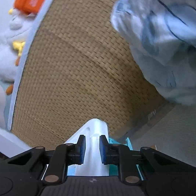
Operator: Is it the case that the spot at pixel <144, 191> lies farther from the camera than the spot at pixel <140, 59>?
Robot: No
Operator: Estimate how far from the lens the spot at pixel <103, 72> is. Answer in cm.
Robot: Around 38.2 cm
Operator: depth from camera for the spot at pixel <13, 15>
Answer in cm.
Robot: Around 39.0 cm
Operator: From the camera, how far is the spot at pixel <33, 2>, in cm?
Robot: Around 33.0 cm
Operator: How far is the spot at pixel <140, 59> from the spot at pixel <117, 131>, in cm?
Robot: Around 28.7 cm
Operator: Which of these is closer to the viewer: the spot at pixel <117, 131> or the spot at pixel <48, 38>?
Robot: The spot at pixel <48, 38>
